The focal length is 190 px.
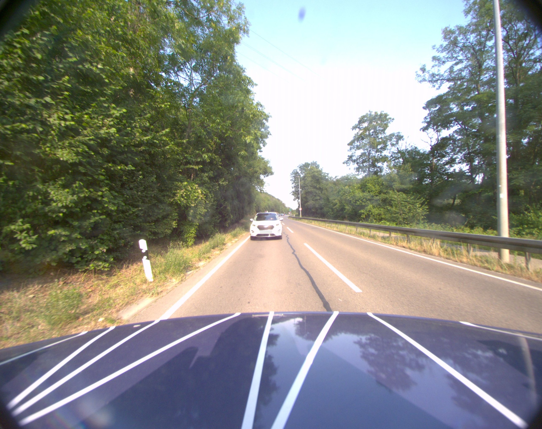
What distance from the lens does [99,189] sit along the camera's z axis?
4.34m

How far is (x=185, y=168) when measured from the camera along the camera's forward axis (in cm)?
762

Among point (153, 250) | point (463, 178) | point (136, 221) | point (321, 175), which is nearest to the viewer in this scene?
point (136, 221)

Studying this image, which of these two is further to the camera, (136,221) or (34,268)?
(136,221)

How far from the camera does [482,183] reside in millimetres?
13950

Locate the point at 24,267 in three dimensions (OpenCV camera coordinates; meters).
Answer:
(-4.43, 0.90, 3.41)

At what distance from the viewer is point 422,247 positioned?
7751 mm

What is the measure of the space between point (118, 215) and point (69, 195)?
4.87 ft

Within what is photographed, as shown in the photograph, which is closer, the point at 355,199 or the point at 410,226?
the point at 410,226

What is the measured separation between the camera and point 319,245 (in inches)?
388

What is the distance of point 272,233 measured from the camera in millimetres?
10784

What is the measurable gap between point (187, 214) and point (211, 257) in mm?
2057

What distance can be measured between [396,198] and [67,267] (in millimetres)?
22694

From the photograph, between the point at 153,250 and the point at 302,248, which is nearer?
the point at 153,250

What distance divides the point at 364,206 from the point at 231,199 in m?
14.7

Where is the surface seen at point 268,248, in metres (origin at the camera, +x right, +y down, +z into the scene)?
(-0.16, 1.56, 9.35)

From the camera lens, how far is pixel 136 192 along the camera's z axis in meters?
5.63

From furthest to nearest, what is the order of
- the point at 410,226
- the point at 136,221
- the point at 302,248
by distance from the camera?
the point at 410,226 > the point at 302,248 > the point at 136,221

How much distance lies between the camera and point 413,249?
24.6ft

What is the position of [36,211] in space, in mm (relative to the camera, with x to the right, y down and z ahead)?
(-3338, -76, 2697)

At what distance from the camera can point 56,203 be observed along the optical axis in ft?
11.3

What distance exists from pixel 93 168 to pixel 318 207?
44.5 meters

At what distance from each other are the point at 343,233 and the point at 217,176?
33.3 ft
